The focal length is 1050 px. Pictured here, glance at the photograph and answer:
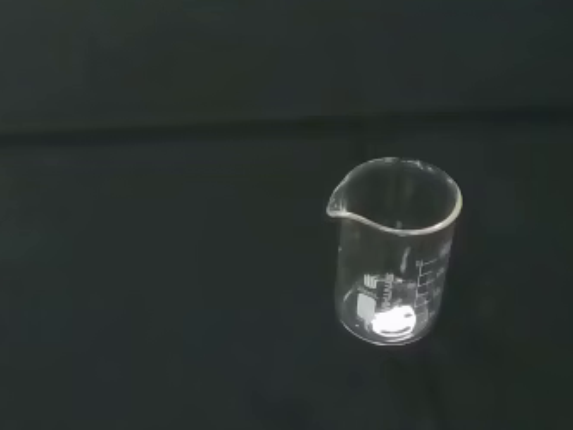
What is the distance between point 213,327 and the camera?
665mm

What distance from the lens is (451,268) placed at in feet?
2.354

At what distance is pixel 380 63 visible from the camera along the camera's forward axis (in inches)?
34.98

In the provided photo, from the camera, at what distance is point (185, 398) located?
0.624 meters

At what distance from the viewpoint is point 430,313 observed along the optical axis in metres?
0.660

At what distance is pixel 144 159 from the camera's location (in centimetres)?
77.9

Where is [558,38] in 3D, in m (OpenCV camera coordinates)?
(0.231, -0.152, 0.929)

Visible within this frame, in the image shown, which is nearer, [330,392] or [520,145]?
[330,392]

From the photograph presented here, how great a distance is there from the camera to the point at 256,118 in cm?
82.4

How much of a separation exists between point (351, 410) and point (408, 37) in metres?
0.402

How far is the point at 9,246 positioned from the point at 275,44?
315mm

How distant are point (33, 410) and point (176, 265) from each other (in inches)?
5.61

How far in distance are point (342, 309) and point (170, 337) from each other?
10.9cm

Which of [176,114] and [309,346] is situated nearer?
[309,346]

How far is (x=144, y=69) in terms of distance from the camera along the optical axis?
864mm

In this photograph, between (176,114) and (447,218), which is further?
(176,114)

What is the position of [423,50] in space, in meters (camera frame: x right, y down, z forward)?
(0.116, -0.140, 0.905)

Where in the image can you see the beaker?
[399,249]
